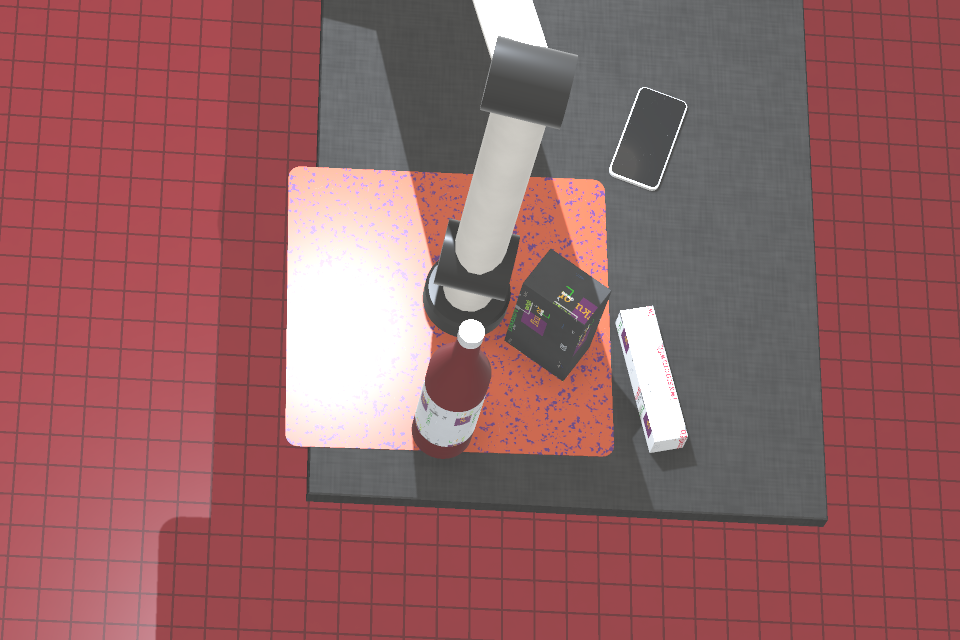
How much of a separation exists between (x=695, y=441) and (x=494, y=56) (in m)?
0.738

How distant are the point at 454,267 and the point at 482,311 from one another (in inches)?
4.78

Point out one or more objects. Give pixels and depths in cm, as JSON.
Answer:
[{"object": "phone", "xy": [648, 139], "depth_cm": 392.7}]

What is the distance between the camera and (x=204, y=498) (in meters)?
4.626

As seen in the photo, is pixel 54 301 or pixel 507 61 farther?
pixel 54 301

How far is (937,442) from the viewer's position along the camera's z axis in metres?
4.825

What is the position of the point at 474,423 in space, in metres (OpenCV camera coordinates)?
(-0.007, 0.126, 3.648)

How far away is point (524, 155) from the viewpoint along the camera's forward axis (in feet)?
11.039

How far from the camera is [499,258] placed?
3637mm

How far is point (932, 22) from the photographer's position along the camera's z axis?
5155mm

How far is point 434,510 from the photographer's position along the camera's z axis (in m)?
4.666

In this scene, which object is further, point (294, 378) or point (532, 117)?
point (294, 378)

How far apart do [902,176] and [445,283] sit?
154.9 centimetres

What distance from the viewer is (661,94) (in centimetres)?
395.8

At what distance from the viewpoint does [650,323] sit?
148.95 inches

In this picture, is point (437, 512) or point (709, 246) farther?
point (437, 512)

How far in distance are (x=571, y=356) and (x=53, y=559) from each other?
46.62 inches

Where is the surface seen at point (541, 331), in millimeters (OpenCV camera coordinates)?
(76, 14, 3703)
